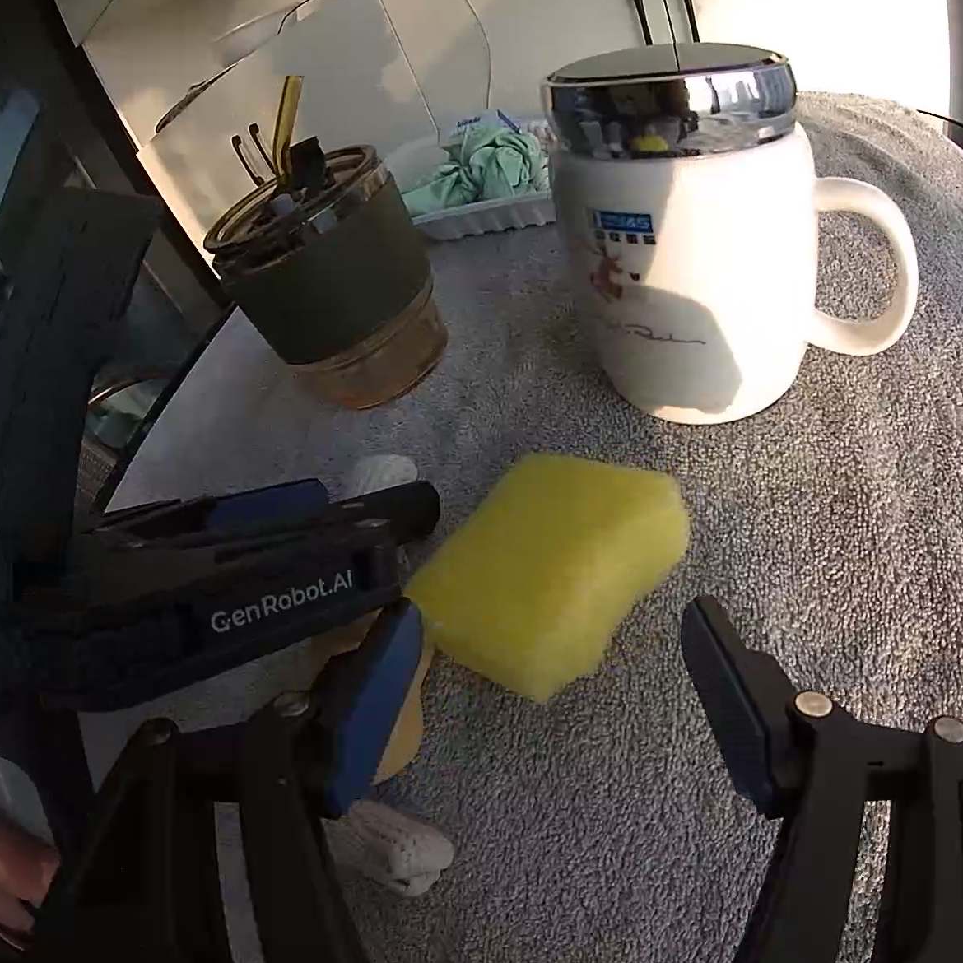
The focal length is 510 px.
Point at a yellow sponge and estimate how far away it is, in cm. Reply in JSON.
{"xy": [557, 572], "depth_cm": 12.4}
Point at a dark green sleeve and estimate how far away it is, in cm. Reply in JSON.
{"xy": [327, 276], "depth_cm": 17.1}
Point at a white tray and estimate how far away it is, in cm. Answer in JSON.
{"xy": [483, 218], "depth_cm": 29.6}
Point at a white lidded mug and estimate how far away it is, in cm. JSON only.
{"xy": [689, 251], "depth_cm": 12.1}
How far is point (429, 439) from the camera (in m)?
0.212
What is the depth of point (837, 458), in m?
0.153
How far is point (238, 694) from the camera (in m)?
0.164
